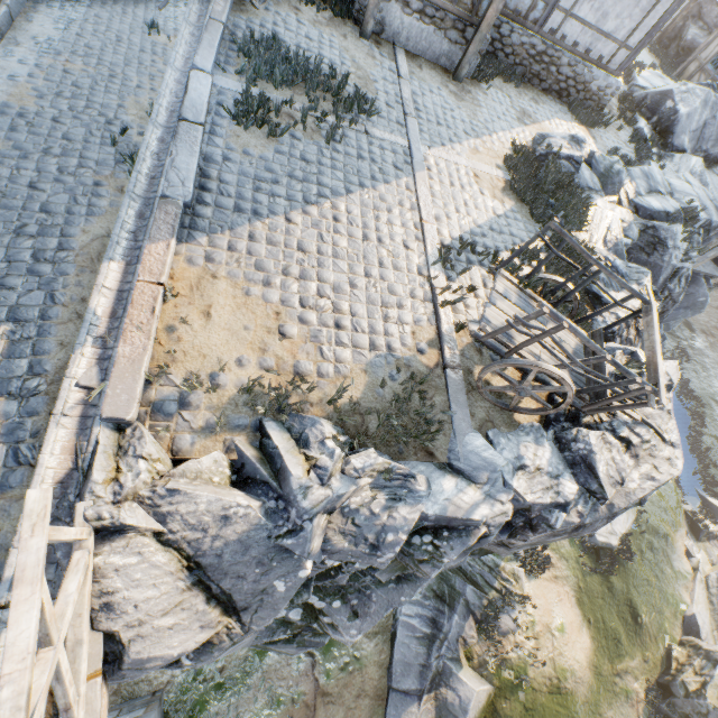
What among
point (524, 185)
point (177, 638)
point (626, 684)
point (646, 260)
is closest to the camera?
point (177, 638)

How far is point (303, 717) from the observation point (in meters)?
8.00

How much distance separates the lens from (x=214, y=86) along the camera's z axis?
620 cm

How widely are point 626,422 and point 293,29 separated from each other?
33.3 feet

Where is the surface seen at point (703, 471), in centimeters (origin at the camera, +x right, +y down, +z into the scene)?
(1985, 649, 2066)

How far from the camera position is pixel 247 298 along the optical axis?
4688 millimetres

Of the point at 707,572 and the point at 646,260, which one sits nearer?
the point at 646,260

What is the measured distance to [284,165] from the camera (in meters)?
5.96

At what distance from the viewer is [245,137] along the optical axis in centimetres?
593

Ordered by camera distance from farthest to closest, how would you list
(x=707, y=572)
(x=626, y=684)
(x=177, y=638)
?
(x=707, y=572), (x=626, y=684), (x=177, y=638)

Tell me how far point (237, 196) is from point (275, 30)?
5029 mm

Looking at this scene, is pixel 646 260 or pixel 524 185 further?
pixel 646 260

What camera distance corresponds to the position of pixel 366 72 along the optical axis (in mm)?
8102

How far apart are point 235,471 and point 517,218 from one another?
740 cm

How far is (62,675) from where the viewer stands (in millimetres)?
2316

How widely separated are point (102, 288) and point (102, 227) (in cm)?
186

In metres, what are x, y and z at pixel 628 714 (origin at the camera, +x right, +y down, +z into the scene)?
(9.28, 12.21, 12.34)

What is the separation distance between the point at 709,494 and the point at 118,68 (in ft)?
101

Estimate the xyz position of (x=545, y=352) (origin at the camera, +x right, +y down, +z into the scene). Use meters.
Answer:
(2.59, -0.09, 4.97)

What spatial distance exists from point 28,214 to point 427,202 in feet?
20.4

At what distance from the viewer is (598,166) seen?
29.9 ft

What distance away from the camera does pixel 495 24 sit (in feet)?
32.2

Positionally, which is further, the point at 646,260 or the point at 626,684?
the point at 626,684
